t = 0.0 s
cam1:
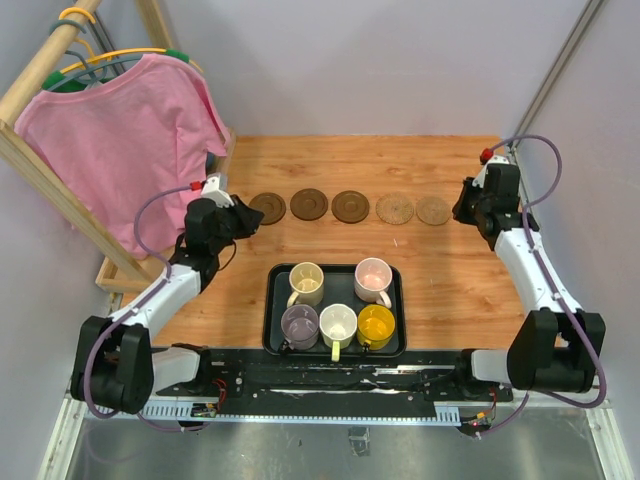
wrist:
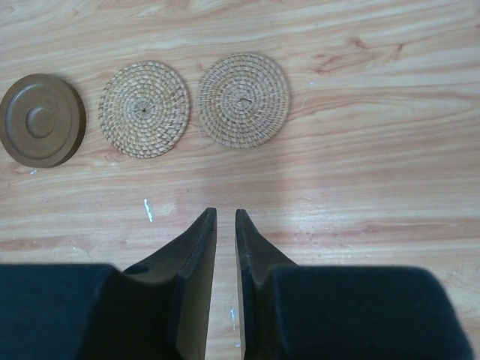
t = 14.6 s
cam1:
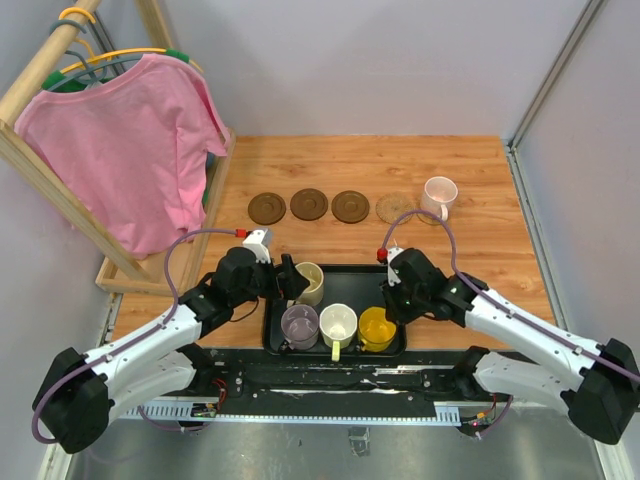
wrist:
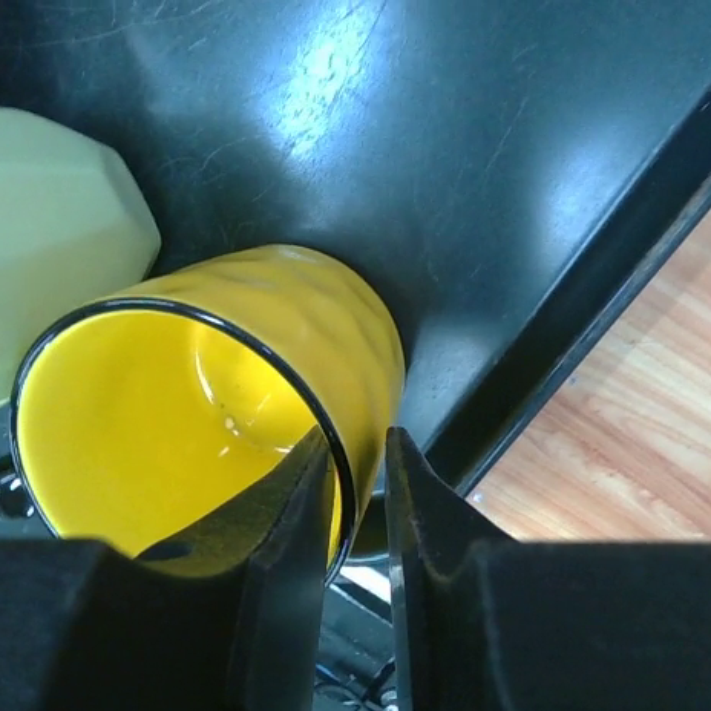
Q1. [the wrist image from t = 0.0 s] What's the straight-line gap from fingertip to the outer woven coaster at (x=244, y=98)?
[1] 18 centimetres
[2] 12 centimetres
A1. 1

